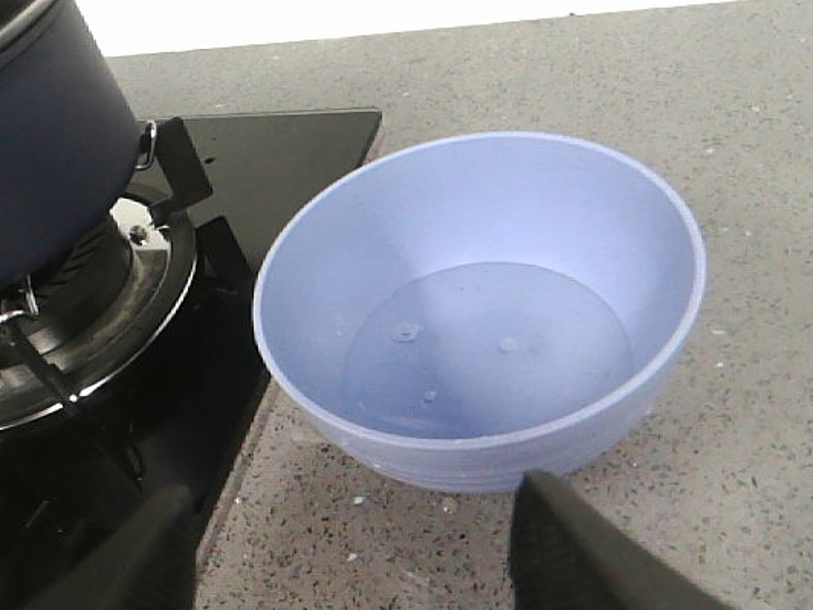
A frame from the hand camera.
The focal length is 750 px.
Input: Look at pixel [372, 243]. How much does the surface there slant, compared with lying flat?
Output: approximately 74 degrees
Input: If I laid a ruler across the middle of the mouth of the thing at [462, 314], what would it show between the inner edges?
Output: approximately 5.6in
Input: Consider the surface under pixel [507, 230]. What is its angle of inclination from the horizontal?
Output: approximately 66 degrees
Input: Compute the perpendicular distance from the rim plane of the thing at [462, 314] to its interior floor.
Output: approximately 2.5in
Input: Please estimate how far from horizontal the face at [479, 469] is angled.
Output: approximately 80 degrees
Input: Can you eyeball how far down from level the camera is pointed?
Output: approximately 45 degrees
